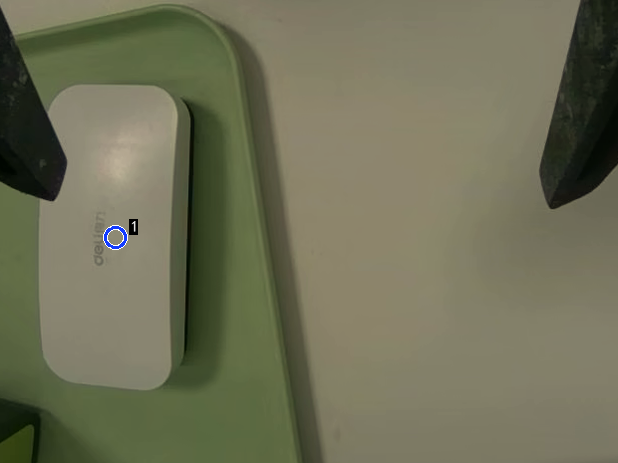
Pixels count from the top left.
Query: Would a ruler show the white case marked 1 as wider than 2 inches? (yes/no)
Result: Yes.
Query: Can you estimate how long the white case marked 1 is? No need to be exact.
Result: About 5 inches.
